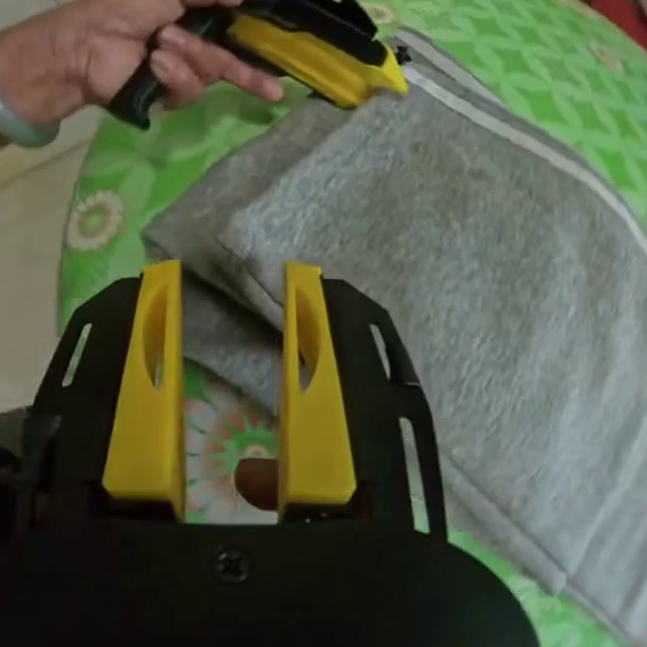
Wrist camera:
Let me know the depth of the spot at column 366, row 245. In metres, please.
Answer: 0.228 metres or so.
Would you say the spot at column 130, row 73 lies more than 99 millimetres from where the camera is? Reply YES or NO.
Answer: YES.
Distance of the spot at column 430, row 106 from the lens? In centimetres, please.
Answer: Roughly 26.4 centimetres from the viewpoint.
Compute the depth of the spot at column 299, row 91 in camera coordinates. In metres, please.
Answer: Roughly 0.307 metres.
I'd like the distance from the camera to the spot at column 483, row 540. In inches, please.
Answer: It's about 8.5 inches away.
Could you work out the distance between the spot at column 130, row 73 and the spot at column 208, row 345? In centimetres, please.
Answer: It's about 19.7 centimetres.
